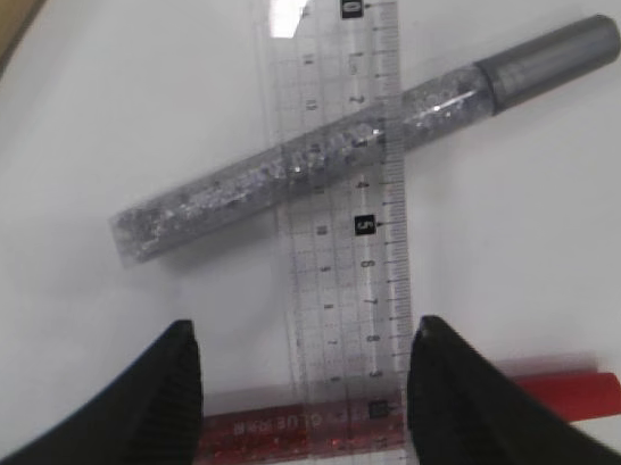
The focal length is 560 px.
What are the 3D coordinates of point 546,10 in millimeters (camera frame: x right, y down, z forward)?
(59, -55, 139)

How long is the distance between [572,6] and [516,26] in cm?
1.5

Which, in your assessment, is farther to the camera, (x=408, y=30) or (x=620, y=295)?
(x=620, y=295)

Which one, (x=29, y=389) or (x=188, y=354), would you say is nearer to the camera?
(x=188, y=354)

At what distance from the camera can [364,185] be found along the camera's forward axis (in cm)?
13.2

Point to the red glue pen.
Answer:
(536, 391)

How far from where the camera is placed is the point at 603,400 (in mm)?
153

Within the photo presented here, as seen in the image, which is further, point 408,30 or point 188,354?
point 408,30

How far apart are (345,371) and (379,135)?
6.0 cm

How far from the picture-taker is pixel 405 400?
0.482 ft

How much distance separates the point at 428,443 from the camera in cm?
10.8

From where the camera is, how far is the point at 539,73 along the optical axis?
0.130 meters

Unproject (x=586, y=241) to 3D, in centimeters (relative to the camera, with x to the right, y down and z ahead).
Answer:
(7.5, 0.2, 15.4)

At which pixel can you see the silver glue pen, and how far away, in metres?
(238, 192), 0.133 metres

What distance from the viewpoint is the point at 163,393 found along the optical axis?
91 millimetres

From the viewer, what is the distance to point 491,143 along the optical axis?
14.6 cm

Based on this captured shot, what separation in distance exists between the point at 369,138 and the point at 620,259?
3.25 inches

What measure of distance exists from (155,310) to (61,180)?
4.2cm

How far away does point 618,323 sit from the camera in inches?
6.32
